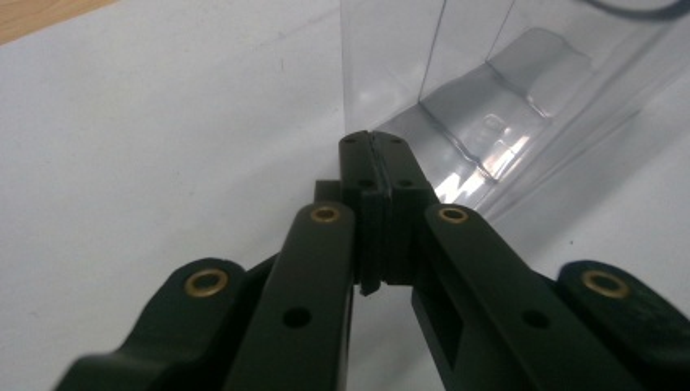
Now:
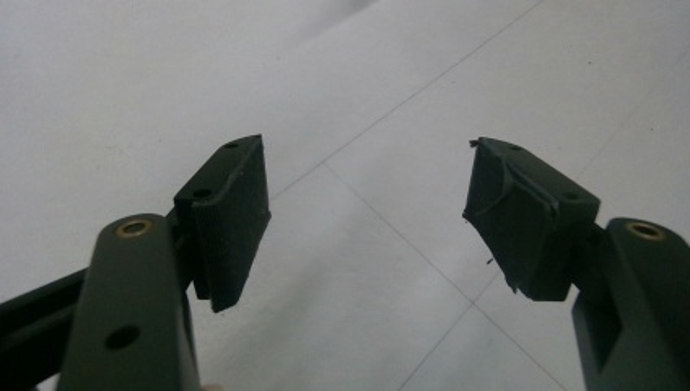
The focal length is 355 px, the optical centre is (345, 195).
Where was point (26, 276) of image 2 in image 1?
out of view
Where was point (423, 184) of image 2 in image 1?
out of view
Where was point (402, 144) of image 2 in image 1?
out of view
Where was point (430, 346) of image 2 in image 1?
out of view
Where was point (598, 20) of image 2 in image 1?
out of view
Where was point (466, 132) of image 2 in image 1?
out of view
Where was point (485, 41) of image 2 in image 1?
out of view
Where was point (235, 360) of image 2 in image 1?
out of view
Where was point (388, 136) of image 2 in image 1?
out of view
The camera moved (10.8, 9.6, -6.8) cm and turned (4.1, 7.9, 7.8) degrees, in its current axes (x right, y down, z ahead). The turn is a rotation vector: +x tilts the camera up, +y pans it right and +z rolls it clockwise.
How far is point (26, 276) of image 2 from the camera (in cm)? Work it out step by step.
Match in image 1: out of view, so can't triangulate
Depth by eye ≈ 14.0 cm
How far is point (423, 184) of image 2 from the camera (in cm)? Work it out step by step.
Match in image 1: out of view, so can't triangulate
Depth by eye ≈ 17.1 cm
